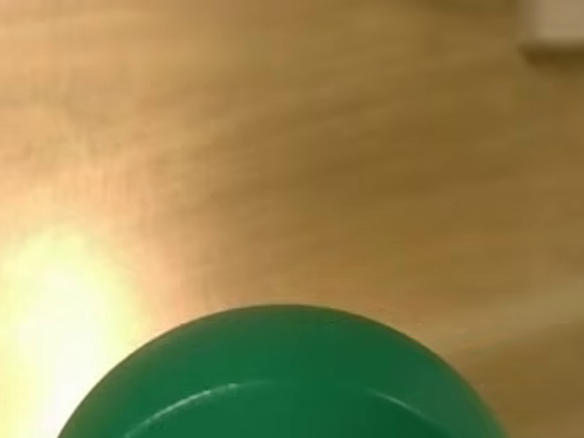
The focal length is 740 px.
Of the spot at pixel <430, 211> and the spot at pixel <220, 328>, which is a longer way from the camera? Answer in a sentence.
That's the spot at pixel <430, 211>.
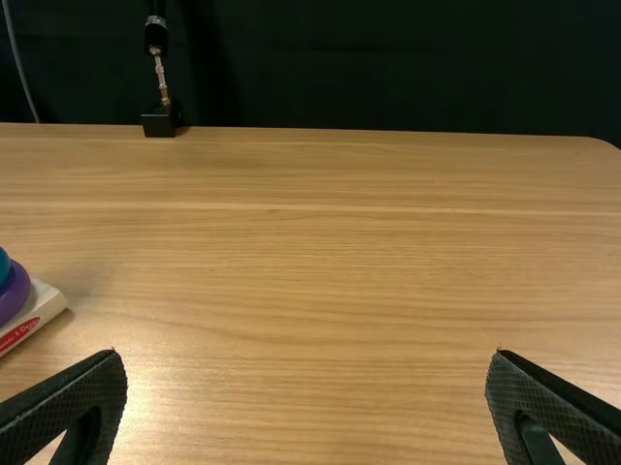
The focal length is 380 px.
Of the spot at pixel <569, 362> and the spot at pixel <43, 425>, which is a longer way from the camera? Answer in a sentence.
That's the spot at pixel <569, 362>.
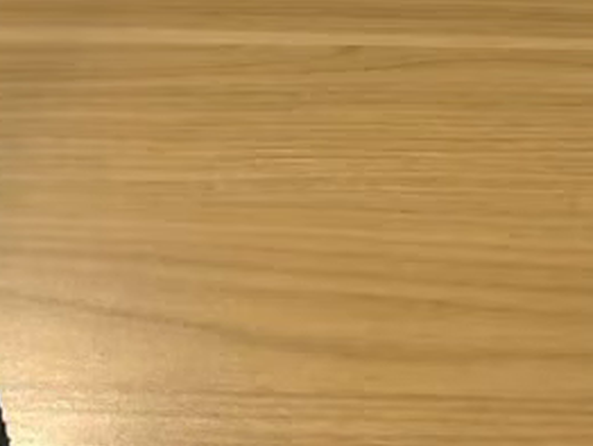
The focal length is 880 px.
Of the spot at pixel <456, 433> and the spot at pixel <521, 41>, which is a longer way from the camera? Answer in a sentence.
That's the spot at pixel <521, 41>.
